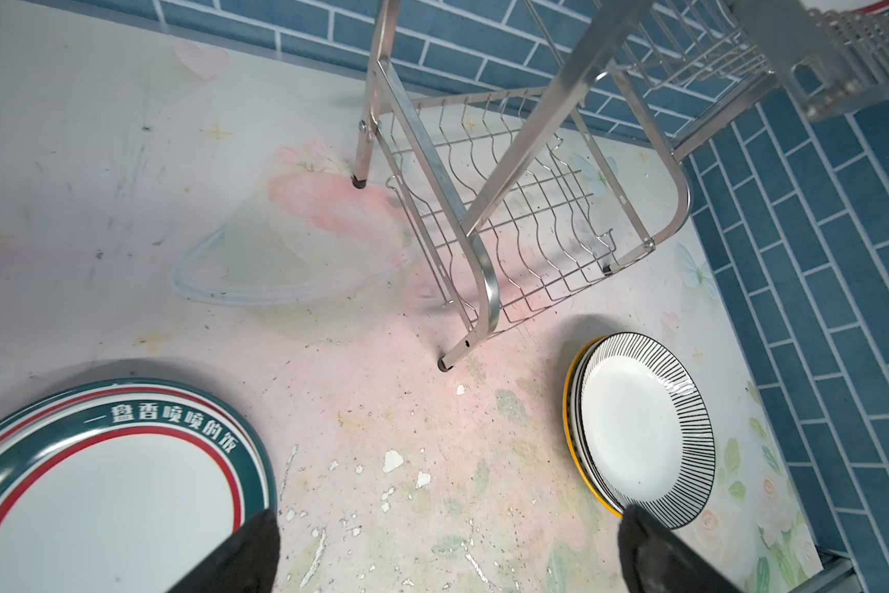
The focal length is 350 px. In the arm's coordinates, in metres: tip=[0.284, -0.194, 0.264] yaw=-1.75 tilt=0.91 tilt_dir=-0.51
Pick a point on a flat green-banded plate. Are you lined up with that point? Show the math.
Flat green-banded plate: pixel (99, 491)
Spot straight below the gripper: (339, 476)
Gap right in the picture ~ -0.164 m
Gap up in the picture ~ -0.006 m
Picture right, in the arm's axes = (cos(yaw), sin(yaw)) = (cos(-1.75), sin(-1.75)) = (-0.178, -0.984)
Picture up, in the arm's axes = (-sin(yaw), cos(yaw)) = (0.984, -0.178)
Move = gap right * picture right + gap up * picture up = -0.164 * (-0.178, -0.984) + (-0.006) * (0.984, -0.178) = (0.023, 0.162) m
New position = tip + move = (0.284, -0.194) + (0.023, 0.162) = (0.307, -0.032) m
Length of the move = sqrt(0.023**2 + 0.162**2) = 0.164 m
Lined up (within 0.02 m)? 0.164 >= 0.02, so no
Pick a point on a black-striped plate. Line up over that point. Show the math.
Black-striped plate: pixel (646, 422)
Spot straight below the gripper: (339, 476)
Gap right in the picture ~ 0.362 m
Gap up in the picture ~ 0.051 m
Picture right, in the arm's axes = (cos(yaw), sin(yaw)) = (cos(-1.75), sin(-1.75)) = (-0.178, -0.984)
Picture up, in the arm's axes = (-sin(yaw), cos(yaw)) = (0.984, -0.178)
Move = gap right * picture right + gap up * picture up = 0.362 * (-0.178, -0.984) + 0.051 * (0.984, -0.178) = (-0.014, -0.365) m
New position = tip + move = (0.284, -0.194) + (-0.014, -0.365) = (0.270, -0.559) m
Length of the move = sqrt((-0.014)**2 + (-0.365)**2) = 0.365 m
Already lined up (within 0.02 m)? 0.365 >= 0.02, so no
